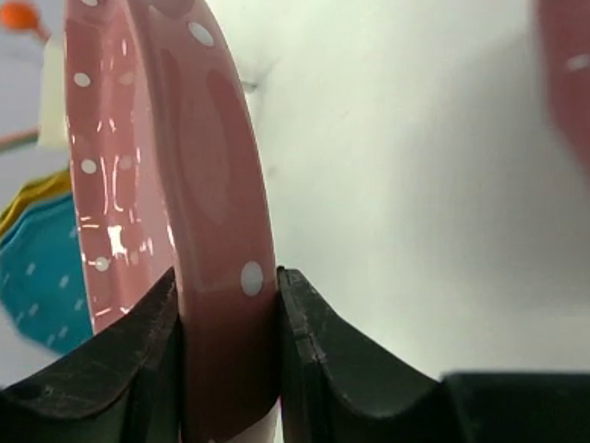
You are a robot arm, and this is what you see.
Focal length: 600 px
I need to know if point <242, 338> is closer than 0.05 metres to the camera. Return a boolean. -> false
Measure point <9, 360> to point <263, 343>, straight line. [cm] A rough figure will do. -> 83 centimetres
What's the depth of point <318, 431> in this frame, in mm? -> 72 millimetres
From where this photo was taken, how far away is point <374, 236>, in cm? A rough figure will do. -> 37 centimetres
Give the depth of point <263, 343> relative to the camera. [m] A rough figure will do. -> 0.12 metres
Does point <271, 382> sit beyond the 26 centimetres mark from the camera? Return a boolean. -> false
